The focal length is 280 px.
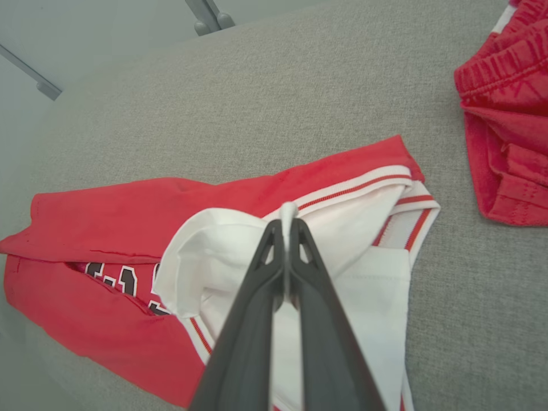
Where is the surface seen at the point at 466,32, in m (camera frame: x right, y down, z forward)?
(0.140, -0.126, 0.200)

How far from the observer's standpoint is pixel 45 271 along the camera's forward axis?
27.8 centimetres

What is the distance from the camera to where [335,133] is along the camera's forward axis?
0.676 ft

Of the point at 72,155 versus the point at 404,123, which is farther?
the point at 72,155

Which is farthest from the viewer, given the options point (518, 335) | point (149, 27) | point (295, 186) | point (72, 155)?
point (149, 27)

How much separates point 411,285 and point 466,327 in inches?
1.17

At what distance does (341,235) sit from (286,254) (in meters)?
0.070

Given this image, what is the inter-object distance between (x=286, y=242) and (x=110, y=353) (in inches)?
7.81

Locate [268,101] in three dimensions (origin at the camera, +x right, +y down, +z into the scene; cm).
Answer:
(-0.5, -9.4, 25.3)

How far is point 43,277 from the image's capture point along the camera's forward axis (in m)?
0.278

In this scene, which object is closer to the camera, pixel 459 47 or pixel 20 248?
pixel 459 47

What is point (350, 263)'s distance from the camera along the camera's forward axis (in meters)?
0.154

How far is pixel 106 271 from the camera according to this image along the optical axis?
0.254 metres

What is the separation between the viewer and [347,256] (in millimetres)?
151

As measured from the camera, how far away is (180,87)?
33.7cm

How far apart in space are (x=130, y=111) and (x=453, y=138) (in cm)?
36.4

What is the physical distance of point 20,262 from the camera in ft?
1.009

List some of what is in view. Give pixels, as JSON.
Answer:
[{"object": "white sleeve", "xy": [218, 250]}]
